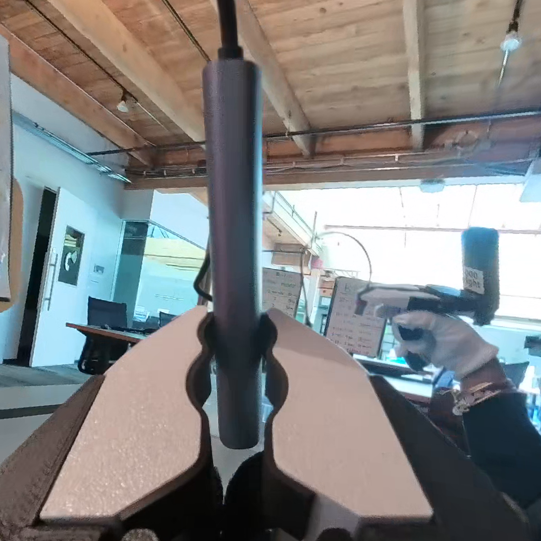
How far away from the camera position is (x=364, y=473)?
0.065 m

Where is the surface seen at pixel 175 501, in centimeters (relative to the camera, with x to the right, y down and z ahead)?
(-1.7, 4.2, 6.0)

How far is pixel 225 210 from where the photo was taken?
0.341 feet

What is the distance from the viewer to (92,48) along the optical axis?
408.2cm

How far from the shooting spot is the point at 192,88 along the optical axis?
177.04 inches

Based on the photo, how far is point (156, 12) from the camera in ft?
11.734

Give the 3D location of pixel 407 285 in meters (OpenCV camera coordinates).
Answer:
(0.177, 0.028, 0.513)

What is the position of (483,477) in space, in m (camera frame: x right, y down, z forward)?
(0.039, 0.039, 0.066)

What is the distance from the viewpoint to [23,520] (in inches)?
2.05

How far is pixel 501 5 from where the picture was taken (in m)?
3.141

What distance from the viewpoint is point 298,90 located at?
4.287 metres

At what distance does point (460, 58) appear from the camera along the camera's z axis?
142.52 inches
